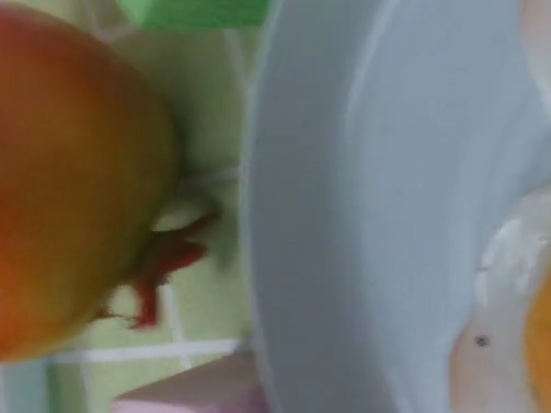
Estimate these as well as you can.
Estimate depth: the surface at (317,383).
Options: 197mm | 479mm | 746mm | 307mm
197mm
How far does the surface at (149,57) sit from the surface at (317,383)?
Options: 91mm | 148mm
91mm
From the camera, how far is the surface at (483,374)?
Options: 167mm | 37mm | 78mm | 357mm
167mm
Is it the surface at (474,44) or the surface at (149,57) that's closer to the camera?
Options: the surface at (474,44) | the surface at (149,57)
the surface at (474,44)
From the camera's point of view, which is nearer: the surface at (220,279) or the surface at (185,6)?
Options: the surface at (220,279) | the surface at (185,6)
the surface at (185,6)
